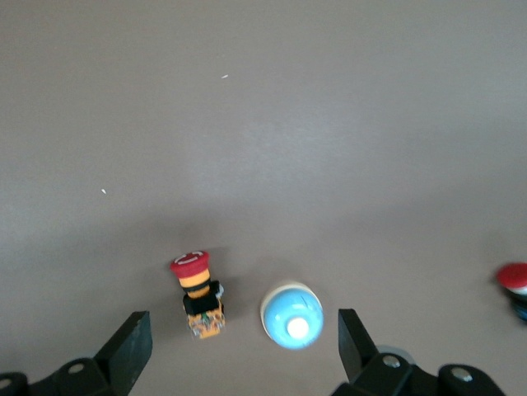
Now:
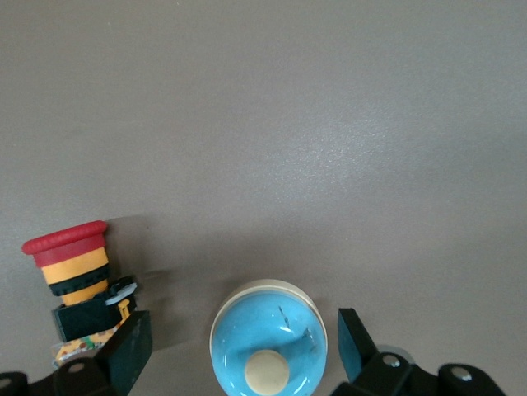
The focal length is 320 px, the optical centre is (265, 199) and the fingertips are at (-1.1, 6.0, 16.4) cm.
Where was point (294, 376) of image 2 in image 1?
[309, 329]
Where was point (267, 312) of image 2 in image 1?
[296, 299]
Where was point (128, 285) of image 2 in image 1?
[219, 286]
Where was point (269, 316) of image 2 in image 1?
[297, 302]
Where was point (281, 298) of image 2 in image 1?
[302, 293]
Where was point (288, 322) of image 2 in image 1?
[307, 305]
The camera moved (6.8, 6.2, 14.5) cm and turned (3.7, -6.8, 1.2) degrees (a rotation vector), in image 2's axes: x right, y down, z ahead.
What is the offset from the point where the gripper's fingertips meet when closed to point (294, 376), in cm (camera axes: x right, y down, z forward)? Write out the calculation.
In image 1: (309, 329)
Lens distortion: small
With the camera's turn undone = (309, 329) rotated by (-3.7, 6.8, -1.2) degrees = (354, 356)
Disparity in x = 354 - 294 = 60 px
Pixels from centre = 354 - 265 = 89 px
Depth = (focal length * move right - pixels from centre * move ahead) / disparity = (320 * 6.8 - 89 * 14.5) / 60 = (2176 - 1290.5) / 60 = 885.5 / 60 = 14.8 cm
Right of the camera = (x - centre x) * depth / focal length = (294 - 265) * 14.8 / 320 = 1.3 cm
Down from the camera = (y - centre y) * depth / focal length = (376 - 199) * 14.8 / 320 = 8.2 cm
From the fingertips = (right, down, depth) - fingertips = (1.3, 8.2, 14.8) - (-1.1, 6.0, 16.4) = (2.4, 2.2, -1.6) cm
Between the fingers? no
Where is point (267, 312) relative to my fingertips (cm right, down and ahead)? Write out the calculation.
In image 1: (296, 299)
Lens distortion: small
With the camera's turn undone = (296, 299) rotated by (-3.7, 6.8, -1.2) degrees = (339, 323)
Disparity in x = 339 - 267 = 72 px
Pixels from centre = 339 - 265 = 74 px
Depth = (focal length * move right - pixels from centre * move ahead) / disparity = (320 * 6.8 - 74 * 14.5) / 72 = (2176 - 1073) / 72 = 1103 / 72 = 15.3 cm
Right of the camera = (x - centre x) * depth / focal length = (267 - 265) * 15.3 / 320 = 0.1 cm
Down from the camera = (y - centre y) * depth / focal length = (312 - 199) * 15.3 / 320 = 5.4 cm
From the fingertips = (right, down, depth) - fingertips = (0.1, 5.4, 15.3) - (-1.1, 6.0, 16.4) = (1.2, -0.6, -1.1) cm
Between the fingers? yes
